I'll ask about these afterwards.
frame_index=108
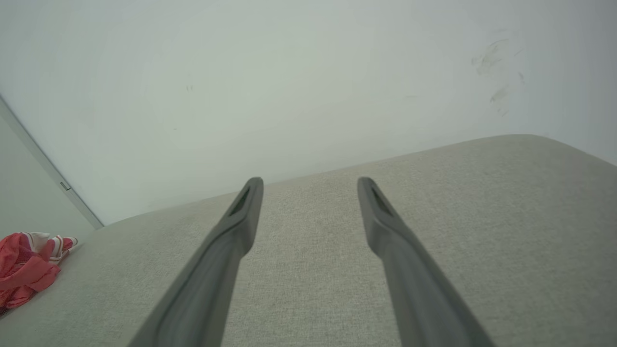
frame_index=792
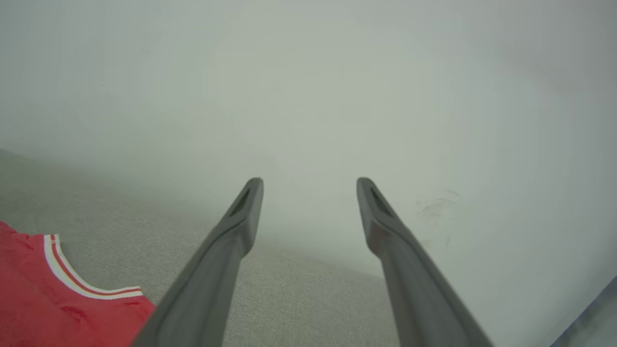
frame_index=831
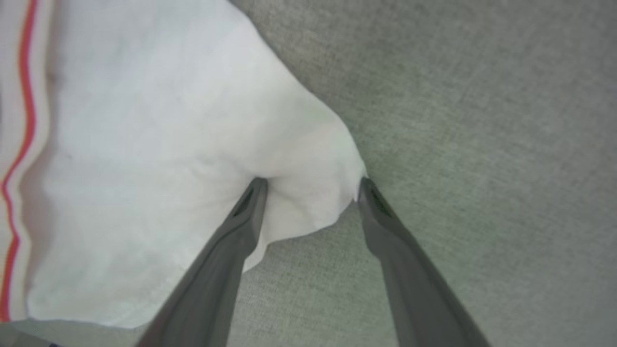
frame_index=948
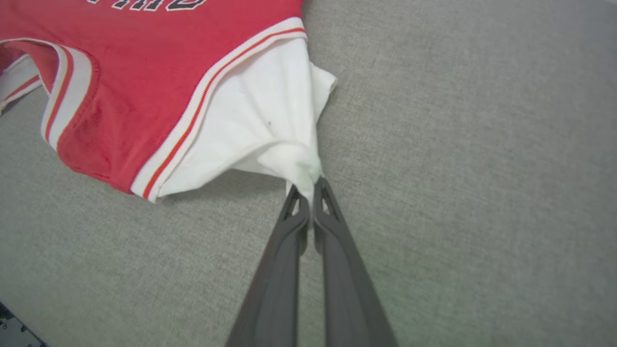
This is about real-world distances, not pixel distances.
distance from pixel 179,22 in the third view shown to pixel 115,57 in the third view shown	3.1 cm
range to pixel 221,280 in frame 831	6.7 cm
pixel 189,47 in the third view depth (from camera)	9.1 cm
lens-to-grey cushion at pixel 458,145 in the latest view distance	14.5 cm
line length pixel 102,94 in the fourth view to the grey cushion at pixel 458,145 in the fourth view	23.8 cm
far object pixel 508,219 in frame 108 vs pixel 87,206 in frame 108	pixel 87,206 in frame 108
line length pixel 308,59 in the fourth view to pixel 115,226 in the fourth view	15.7 cm
